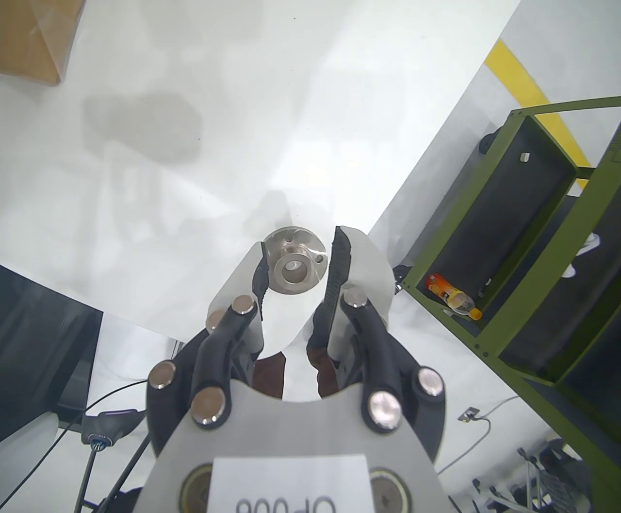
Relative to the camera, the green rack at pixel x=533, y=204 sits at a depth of 76.3 centimetres.
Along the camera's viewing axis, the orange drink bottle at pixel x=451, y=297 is 72.4 centimetres out.
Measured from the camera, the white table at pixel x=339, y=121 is 15.7 centimetres away.
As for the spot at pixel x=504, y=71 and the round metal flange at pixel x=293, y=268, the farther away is the spot at pixel x=504, y=71.
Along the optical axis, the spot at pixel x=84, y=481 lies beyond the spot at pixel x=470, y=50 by 69.3 centimetres.
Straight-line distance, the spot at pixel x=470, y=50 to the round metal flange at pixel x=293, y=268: 20.0 centimetres.
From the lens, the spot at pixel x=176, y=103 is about 14.3 centimetres away.
